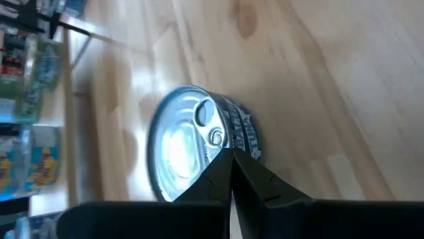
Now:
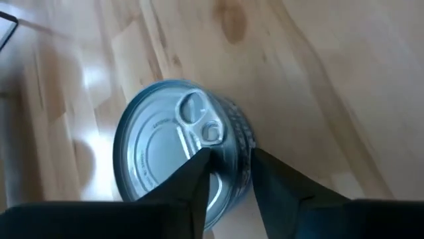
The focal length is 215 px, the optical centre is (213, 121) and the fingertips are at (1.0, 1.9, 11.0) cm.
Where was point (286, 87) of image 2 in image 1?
[290, 78]
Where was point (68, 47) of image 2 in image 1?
[123, 53]
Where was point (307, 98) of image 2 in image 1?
[308, 87]
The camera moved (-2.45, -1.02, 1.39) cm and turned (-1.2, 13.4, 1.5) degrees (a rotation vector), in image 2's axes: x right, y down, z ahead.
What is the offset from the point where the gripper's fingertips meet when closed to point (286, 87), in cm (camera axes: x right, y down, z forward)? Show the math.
In image 1: (290, 78)
Lens distortion: small
Without the rotation = (290, 78) rotated by (1.2, -13.4, -1.5) degrees = (236, 74)
Parallax in x = 236 - 286 = -50 px
Pixels from centre = 236 - 213 = 23 px
Depth = (focal length · move right - pixels from centre · move ahead) / parallax = (215 · (-2.45) - 23 · 1.39) / (-50) = (-526.75 - 31.97) / (-50) = -558.72 / (-50) = 11.2 cm
Right of the camera = (x - centre x) · depth / focal length = (286 - 213) · 11.2 / 215 = 3.8 cm
Down from the camera = (y - centre y) · depth / focal length = (87 - 121) · 11.2 / 215 = -1.8 cm
Offset = (right, down, depth) - fingertips = (3.8, -1.8, 11.2) - (1.0, 1.9, 11.0) = (2.8, -3.7, 0.2) cm
Would the fingertips close on that exact spot? no
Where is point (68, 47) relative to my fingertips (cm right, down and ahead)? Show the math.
In image 1: (123, 53)
Lens distortion: small
Without the rotation = (123, 53) rotated by (1.2, -13.4, -1.5) degrees = (53, 41)
Parallax in x = 53 - 68 = -15 px
Pixels from centre = 53 - 213 = -160 px
Depth = (focal length · move right - pixels from centre · move ahead) / parallax = (215 · (-2.45) - (-160) · 1.39) / (-15) = (-526.75 - (-222.4)) / (-15) = -304.35 / (-15) = 20.3 cm
Right of the camera ≈ -13.8 cm
Down from the camera ≈ -7.1 cm
Offset = (right, down, depth) - fingertips = (-13.8, -7.1, 20.3) - (1.0, 1.9, 11.0) = (-14.8, -9.0, 9.3) cm
Would the fingertips close on that exact spot? no
